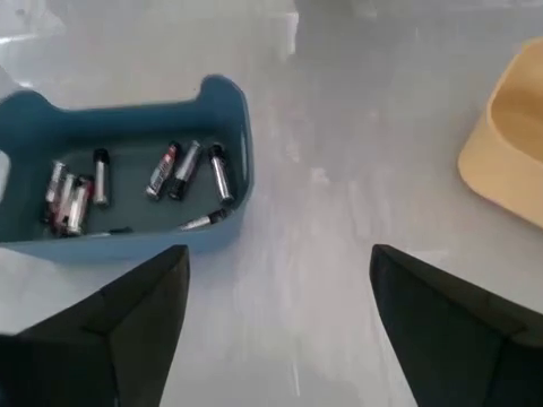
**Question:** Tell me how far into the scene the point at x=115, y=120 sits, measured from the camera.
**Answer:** Around 24.4 centimeters

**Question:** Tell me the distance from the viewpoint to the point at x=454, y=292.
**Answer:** Around 7.5 centimeters

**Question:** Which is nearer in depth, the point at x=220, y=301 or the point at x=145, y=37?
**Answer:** The point at x=220, y=301

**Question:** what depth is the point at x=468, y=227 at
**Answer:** Around 24.9 centimeters

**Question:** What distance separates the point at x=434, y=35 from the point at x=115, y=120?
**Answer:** Around 27.9 centimeters

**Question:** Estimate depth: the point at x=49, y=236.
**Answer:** Around 22.9 centimeters

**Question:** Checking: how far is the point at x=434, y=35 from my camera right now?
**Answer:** Around 32.9 centimeters

